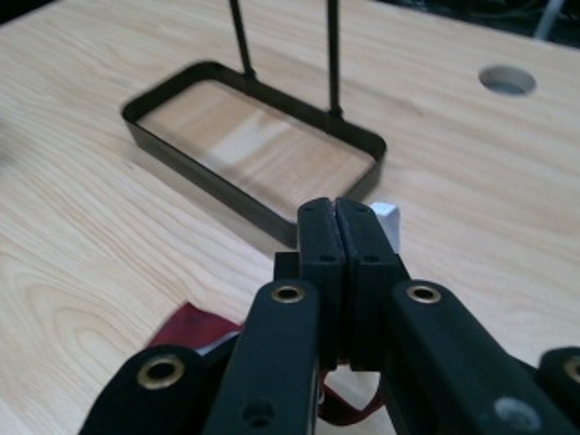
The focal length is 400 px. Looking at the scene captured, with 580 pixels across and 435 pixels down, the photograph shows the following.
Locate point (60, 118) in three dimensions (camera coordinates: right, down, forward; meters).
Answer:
(-0.210, -0.091, 0.364)

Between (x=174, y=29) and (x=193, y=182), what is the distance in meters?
0.255

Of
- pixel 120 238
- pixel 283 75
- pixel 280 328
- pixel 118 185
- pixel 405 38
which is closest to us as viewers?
pixel 280 328

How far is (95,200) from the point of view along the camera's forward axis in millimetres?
297

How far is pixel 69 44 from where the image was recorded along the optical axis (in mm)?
452

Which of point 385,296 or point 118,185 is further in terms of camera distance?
point 118,185

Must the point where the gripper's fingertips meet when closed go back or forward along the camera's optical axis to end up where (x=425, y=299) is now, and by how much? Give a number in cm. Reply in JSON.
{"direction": "back", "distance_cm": 4.2}

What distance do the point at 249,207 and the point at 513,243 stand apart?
0.560 feet

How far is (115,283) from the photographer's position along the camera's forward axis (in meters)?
0.250

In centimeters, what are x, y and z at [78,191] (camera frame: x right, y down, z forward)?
(-16.1, -2.0, 30.4)

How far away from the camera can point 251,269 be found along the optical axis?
250 millimetres

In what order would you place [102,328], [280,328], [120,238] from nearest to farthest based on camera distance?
[280,328]
[102,328]
[120,238]

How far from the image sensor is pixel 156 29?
459 millimetres

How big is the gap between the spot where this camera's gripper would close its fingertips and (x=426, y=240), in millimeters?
161

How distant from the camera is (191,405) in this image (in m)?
0.052

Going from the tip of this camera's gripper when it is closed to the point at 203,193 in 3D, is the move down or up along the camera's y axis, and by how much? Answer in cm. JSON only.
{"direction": "up", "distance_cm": 2.5}

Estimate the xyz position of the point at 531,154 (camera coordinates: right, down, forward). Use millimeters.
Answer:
(185, -48, 294)

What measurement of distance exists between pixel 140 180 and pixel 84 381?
5.87 inches

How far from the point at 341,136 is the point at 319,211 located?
200mm

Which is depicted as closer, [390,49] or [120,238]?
[120,238]

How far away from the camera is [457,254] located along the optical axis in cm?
24.4

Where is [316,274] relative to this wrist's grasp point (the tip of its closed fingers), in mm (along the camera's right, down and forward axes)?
(-6, 5, -32)

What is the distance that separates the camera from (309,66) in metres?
0.389

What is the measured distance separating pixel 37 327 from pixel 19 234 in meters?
0.082

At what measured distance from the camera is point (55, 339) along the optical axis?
0.230 metres

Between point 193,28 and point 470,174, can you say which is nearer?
point 470,174

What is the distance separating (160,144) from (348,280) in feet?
0.794
